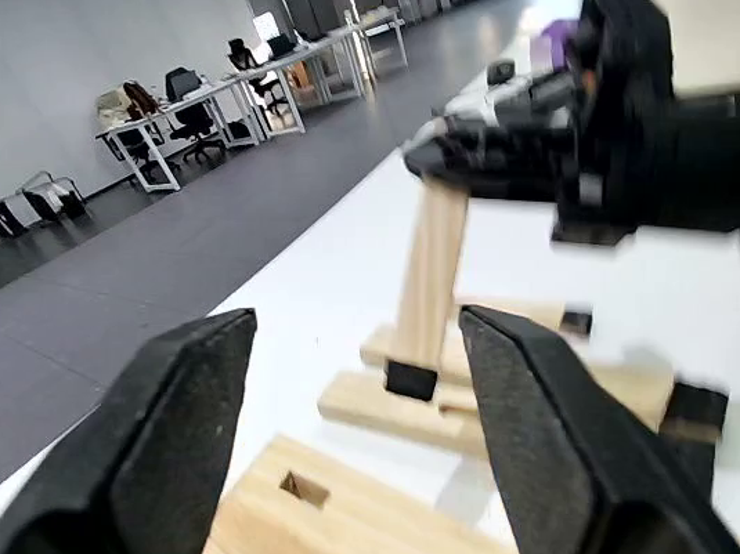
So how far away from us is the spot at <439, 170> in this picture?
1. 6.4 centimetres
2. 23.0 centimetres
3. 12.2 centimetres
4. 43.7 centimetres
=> 2
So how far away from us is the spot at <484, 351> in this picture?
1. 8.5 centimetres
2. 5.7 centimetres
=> 1
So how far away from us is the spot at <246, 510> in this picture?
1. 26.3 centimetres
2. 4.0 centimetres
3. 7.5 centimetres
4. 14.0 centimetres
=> 1
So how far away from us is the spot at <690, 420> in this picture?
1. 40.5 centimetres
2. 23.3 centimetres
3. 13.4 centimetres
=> 2
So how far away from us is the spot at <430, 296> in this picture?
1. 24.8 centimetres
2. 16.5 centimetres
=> 1
